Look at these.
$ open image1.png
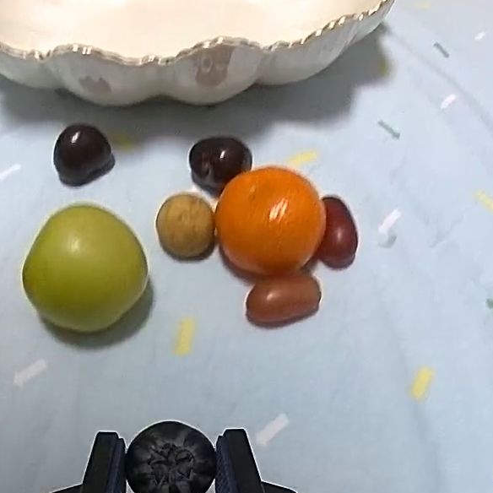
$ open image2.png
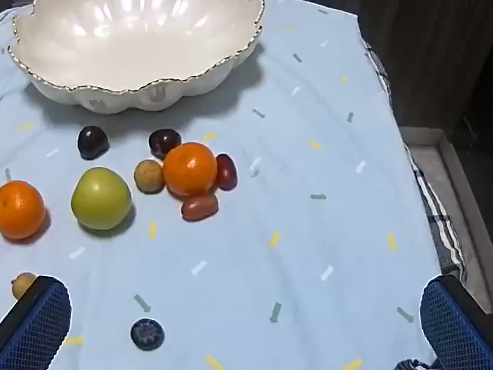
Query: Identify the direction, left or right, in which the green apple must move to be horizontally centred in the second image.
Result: right
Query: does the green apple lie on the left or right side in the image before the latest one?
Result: left
